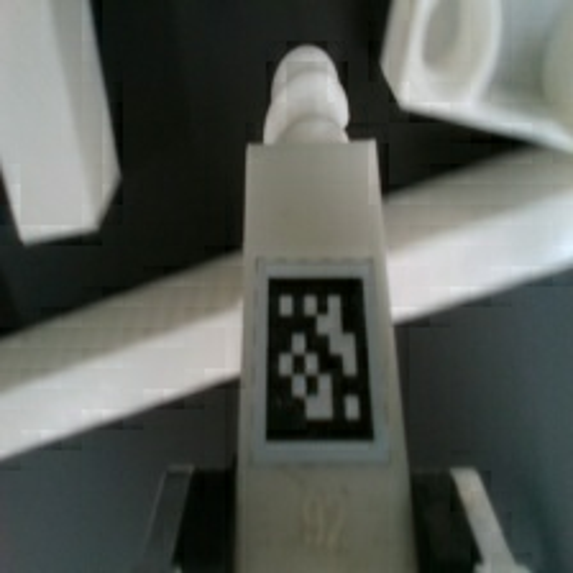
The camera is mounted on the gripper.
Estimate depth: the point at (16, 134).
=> 15.0 centimetres
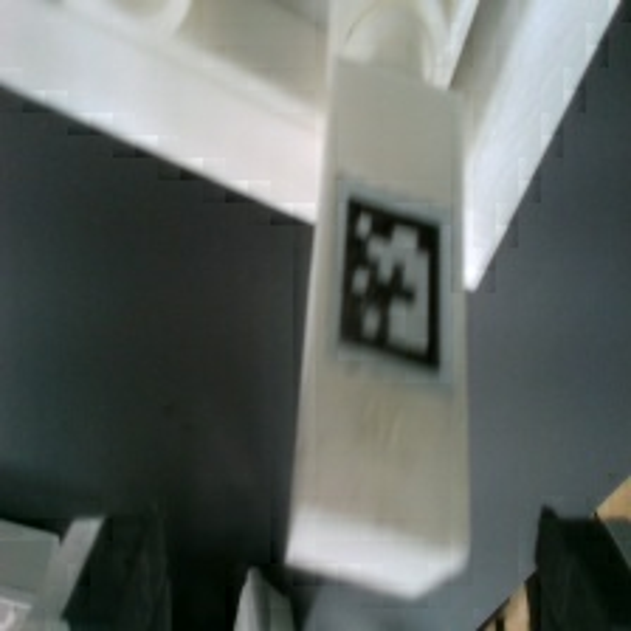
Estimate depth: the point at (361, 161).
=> 9.8 centimetres
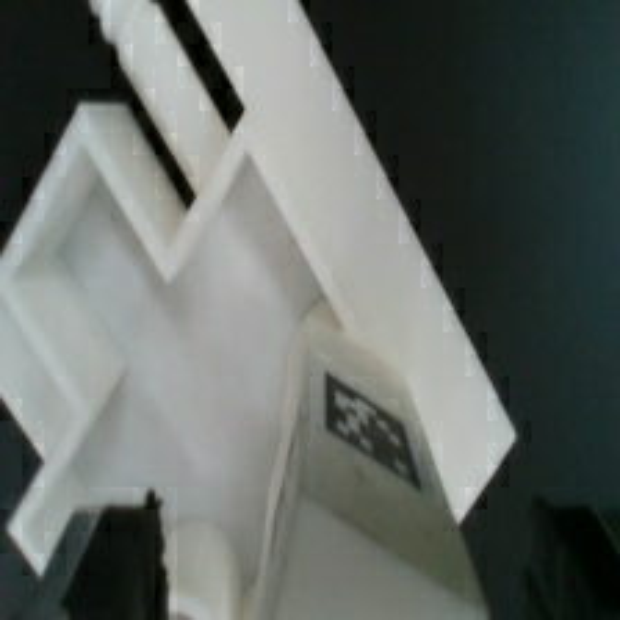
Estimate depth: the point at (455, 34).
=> 14.3 centimetres
